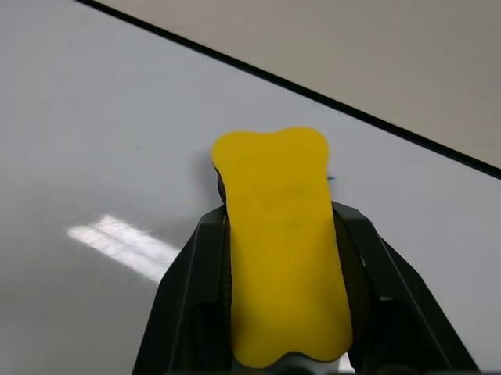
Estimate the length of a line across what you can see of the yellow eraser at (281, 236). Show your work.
True size ≈ 6.1 cm
Edge pixels: (270, 133), (294, 351)
Size in pixels = √((294 - 270)² + (351 - 133)²) = 219 px
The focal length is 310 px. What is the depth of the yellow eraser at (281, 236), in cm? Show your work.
Distance from the camera = focal length · true size / size in pixels = 310 · 6.1 / 219 = 8.6 cm
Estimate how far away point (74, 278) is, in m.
0.100
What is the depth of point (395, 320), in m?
0.062
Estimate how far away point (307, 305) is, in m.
0.076
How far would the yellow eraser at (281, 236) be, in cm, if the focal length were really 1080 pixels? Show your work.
Distance from the camera = focal length · true size / size in pixels = 1080 · 6.1 / 219 = 30.1 cm
